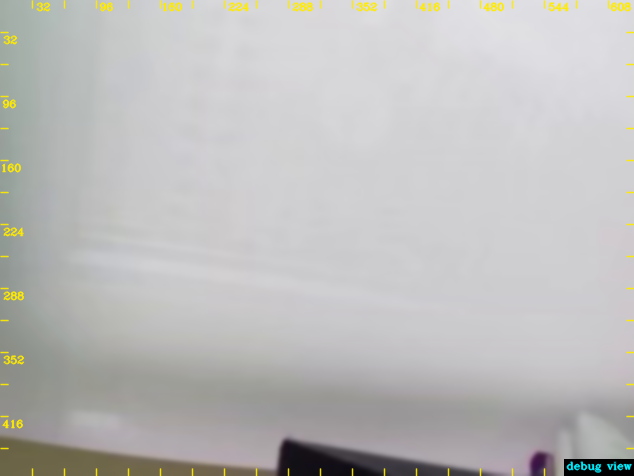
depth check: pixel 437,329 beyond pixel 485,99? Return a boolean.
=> True
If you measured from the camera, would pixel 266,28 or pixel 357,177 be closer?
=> Pixel 266,28.
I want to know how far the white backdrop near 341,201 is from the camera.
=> 52.9cm.
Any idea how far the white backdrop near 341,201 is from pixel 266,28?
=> 18.3cm.
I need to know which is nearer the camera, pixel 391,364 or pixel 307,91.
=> Pixel 307,91.
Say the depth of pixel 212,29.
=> 41.6cm.
